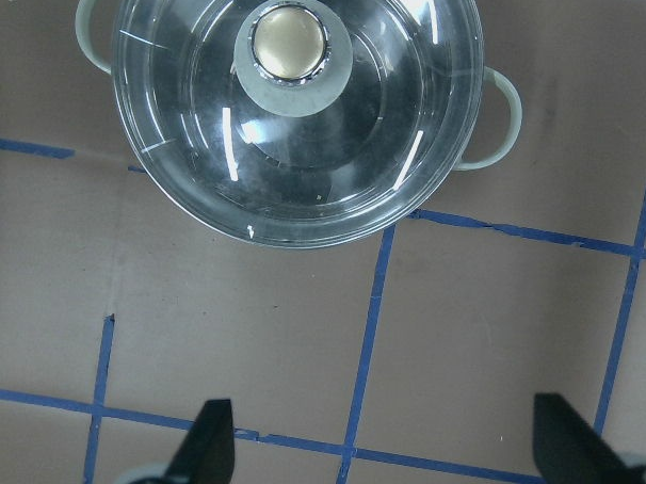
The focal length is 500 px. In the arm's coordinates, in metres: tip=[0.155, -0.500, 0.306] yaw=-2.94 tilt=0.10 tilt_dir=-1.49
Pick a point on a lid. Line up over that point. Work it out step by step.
Lid: pixel (300, 106)
Going straight down, the gripper lands at: (353, 286)
Gap right in the image ≈ -0.032 m
Gap up in the image ≈ 0.128 m
Image right, in the arm's axes = (cos(yaw), sin(yaw)) = (cos(-2.94), sin(-2.94)) = (-0.980, -0.200)
Image up, in the arm's axes = (-sin(yaw), cos(yaw)) = (0.200, -0.980)
Move = gap right · image right + gap up · image up = -0.032 · (-0.980, -0.200) + 0.128 · (0.200, -0.980) = (0.057, -0.119) m
New position = tip + move = (0.155, -0.500) + (0.057, -0.119) = (0.212, -0.619) m
Length of the move = √(0.057² + (-0.119)²) = 0.132 m
Lined up before moving (within 0.02 m)? 0.132 ≥ 0.02, so no
